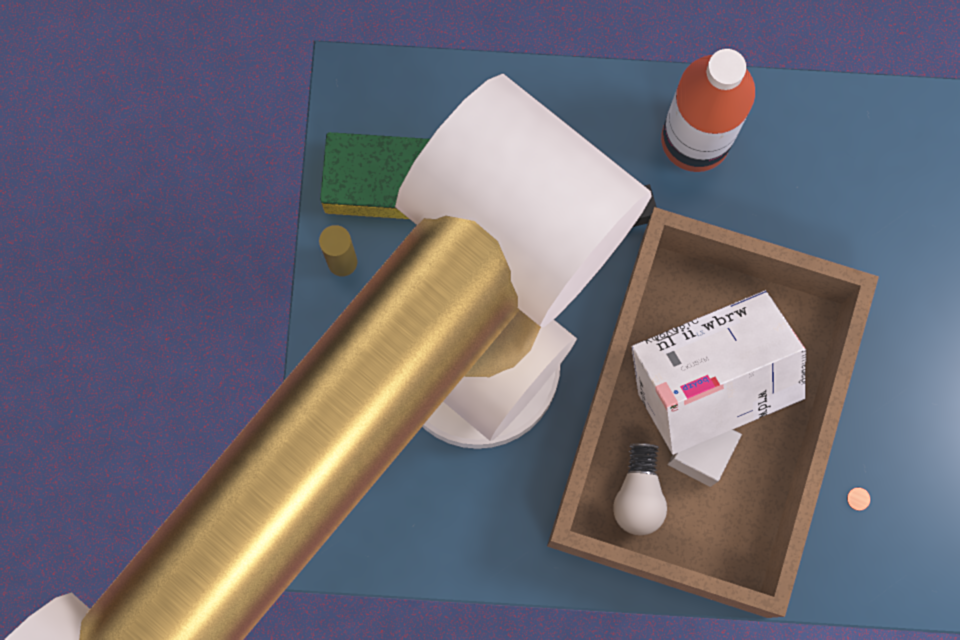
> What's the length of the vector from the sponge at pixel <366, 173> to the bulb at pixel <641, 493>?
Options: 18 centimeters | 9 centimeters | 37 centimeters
37 centimeters
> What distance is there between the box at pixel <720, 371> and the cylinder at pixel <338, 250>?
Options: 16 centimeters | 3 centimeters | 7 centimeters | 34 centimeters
34 centimeters
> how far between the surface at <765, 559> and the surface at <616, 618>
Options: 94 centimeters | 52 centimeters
94 centimeters
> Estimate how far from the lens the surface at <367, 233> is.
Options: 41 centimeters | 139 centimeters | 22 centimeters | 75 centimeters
139 centimeters
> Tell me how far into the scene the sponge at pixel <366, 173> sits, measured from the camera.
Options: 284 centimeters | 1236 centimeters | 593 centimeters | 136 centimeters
136 centimeters
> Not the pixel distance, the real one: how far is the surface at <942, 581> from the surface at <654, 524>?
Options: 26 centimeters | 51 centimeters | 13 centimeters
26 centimeters
